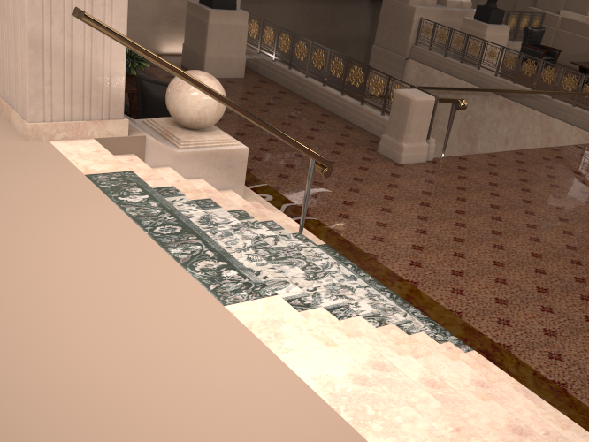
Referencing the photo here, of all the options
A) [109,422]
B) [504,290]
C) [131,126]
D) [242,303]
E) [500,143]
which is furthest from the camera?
[500,143]

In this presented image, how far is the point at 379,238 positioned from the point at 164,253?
343cm

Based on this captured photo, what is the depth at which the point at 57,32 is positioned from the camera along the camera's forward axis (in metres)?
5.47

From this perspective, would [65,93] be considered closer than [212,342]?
No

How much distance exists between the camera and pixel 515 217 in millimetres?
8496

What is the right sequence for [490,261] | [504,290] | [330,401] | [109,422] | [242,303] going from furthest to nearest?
[490,261] > [504,290] > [242,303] > [330,401] > [109,422]

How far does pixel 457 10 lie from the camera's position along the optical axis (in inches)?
635

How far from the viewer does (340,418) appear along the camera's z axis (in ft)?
10.5

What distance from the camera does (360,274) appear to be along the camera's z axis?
6306 mm

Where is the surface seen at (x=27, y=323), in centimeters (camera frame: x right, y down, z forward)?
(-119, 46, 353)

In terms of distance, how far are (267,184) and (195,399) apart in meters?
5.21

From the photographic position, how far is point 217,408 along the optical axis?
3144 millimetres

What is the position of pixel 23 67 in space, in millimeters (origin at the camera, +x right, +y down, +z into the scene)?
(-1822, -1022, 5504)

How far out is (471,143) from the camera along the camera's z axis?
1466cm

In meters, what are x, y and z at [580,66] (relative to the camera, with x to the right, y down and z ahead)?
(5.87, -3.16, 16.06)

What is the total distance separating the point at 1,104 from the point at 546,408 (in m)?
4.46

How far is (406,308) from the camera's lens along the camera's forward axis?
19.3 ft

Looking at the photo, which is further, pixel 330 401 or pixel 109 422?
pixel 330 401

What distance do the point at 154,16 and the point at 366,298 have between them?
27.9 ft

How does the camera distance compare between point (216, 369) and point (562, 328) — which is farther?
point (562, 328)

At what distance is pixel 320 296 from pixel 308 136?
5528mm

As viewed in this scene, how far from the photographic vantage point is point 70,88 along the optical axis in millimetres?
5668

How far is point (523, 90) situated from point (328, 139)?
4.89 meters
